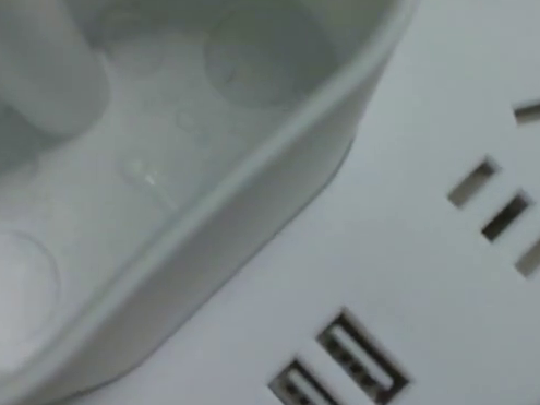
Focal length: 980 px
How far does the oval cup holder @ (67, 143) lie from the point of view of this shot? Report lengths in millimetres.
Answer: 129 mm
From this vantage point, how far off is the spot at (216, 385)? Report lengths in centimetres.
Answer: 11.7 cm
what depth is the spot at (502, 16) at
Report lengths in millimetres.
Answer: 124 mm
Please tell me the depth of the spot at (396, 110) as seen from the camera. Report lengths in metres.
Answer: 0.122 m
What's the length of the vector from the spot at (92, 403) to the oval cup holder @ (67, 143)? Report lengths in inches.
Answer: 1.3 in
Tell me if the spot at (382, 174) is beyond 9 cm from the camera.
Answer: Yes
